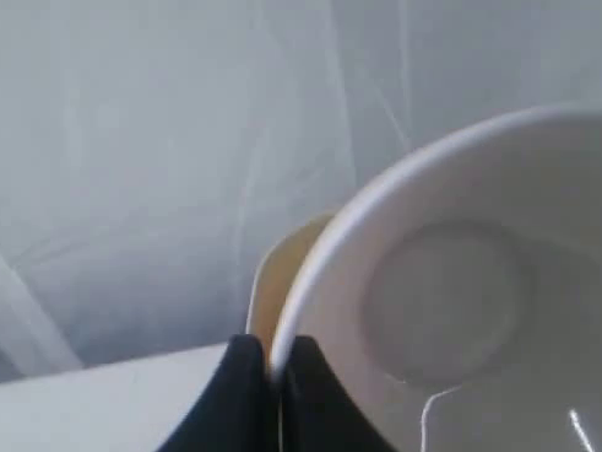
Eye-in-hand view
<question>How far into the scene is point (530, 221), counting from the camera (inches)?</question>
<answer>around 5.8 inches</answer>
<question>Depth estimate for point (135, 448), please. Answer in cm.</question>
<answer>around 42.0 centimetres</answer>
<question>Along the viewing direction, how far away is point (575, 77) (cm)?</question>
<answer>around 42.3 centimetres</answer>
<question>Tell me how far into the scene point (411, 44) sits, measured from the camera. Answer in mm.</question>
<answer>around 390 millimetres</answer>
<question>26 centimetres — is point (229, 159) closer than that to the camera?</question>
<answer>nope</answer>
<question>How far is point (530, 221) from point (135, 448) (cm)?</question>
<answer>around 35.8 centimetres</answer>
